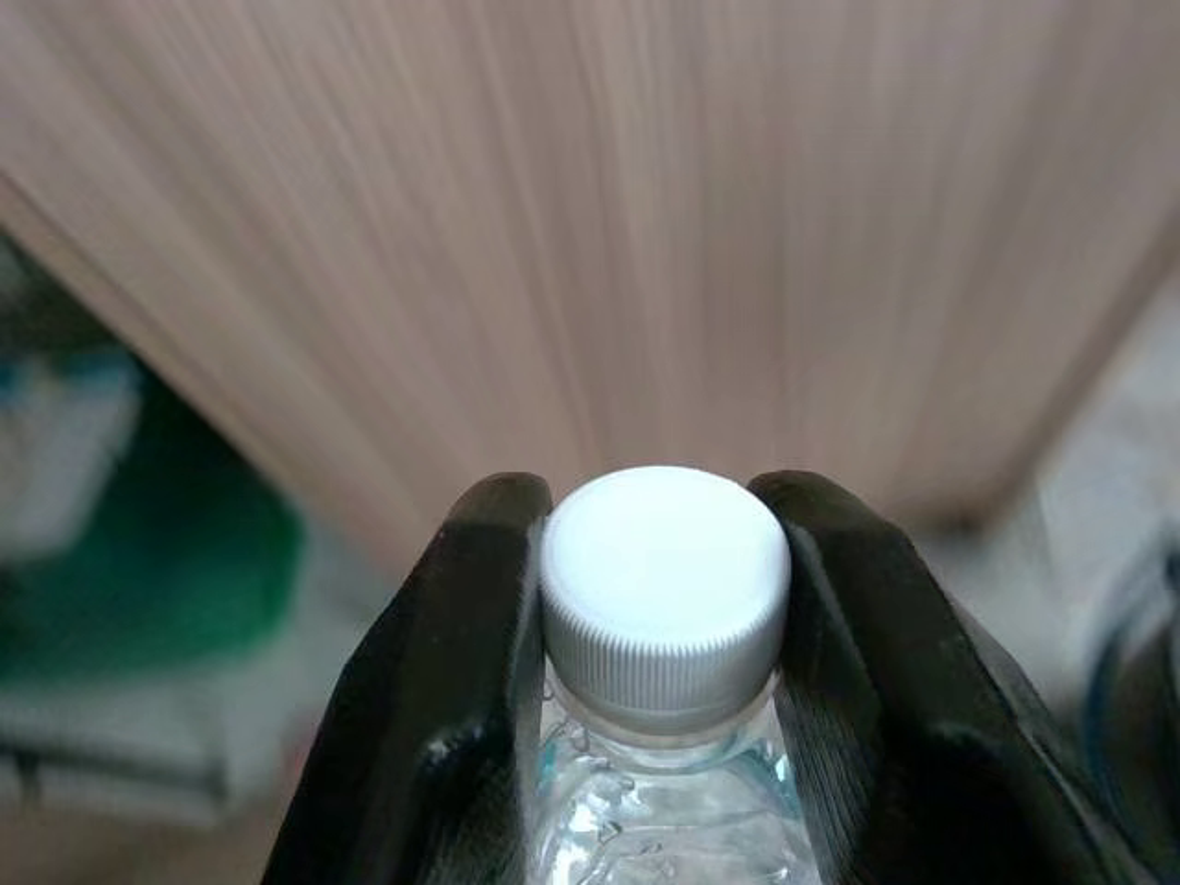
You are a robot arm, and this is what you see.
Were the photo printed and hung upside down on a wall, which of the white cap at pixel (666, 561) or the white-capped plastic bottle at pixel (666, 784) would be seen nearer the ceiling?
The white-capped plastic bottle.
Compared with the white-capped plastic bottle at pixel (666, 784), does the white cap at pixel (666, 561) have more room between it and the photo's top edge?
No.
